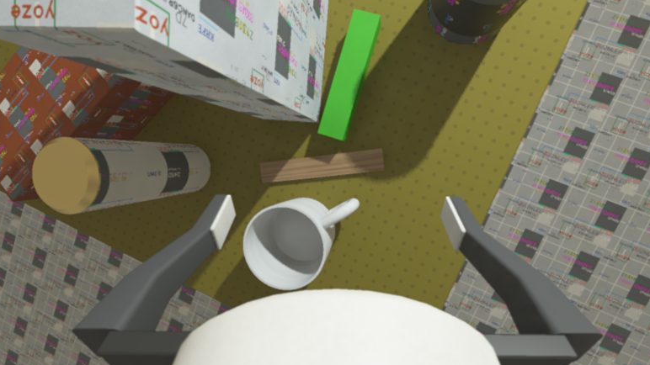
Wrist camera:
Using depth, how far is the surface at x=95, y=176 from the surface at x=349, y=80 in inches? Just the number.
8.2
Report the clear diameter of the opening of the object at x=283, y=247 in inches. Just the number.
2.7
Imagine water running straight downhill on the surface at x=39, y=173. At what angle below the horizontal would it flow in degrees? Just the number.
0
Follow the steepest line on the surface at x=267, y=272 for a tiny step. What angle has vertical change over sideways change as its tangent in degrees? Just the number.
88
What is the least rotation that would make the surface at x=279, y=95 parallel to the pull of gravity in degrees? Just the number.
0
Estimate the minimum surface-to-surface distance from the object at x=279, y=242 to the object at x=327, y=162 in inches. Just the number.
0.8
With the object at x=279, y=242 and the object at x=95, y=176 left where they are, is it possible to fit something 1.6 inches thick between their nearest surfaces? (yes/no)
Yes.
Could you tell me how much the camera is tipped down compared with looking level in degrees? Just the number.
77
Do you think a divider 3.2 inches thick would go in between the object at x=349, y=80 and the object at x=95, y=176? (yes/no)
Yes.
